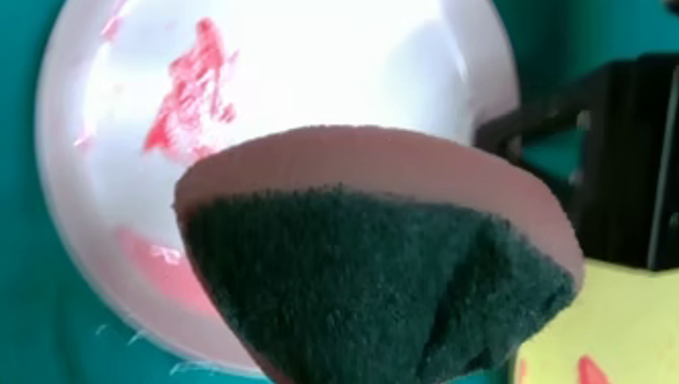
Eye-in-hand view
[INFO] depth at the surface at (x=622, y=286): 0.33 m.
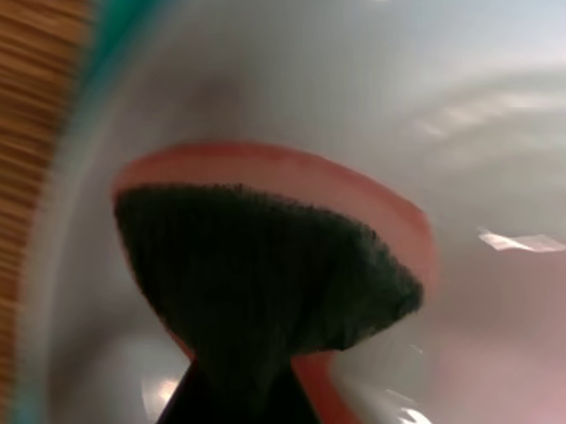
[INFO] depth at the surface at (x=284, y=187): 0.10 m.
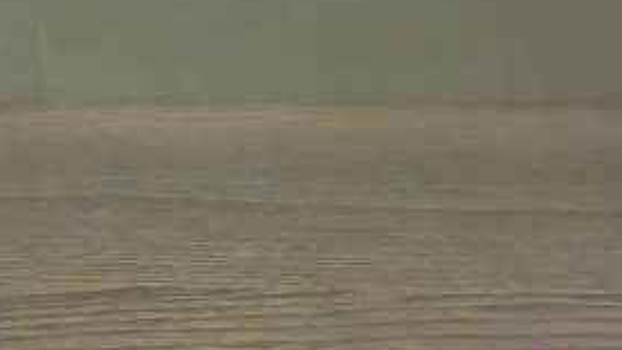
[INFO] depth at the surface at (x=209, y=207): 0.48 m.
